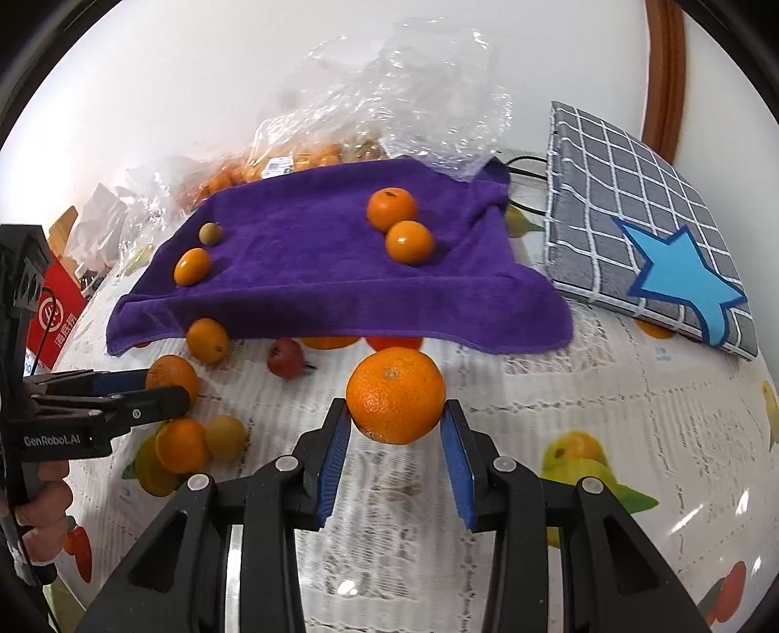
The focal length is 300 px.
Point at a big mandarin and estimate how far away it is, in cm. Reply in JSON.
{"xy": [396, 392], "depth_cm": 10.2}
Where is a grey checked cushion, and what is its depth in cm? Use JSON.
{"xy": [607, 176], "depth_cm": 23.5}
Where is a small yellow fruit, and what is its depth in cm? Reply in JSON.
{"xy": [225, 434], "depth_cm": 13.7}
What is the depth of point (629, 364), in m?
0.150
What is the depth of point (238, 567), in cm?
9.9
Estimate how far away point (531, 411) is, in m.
0.145
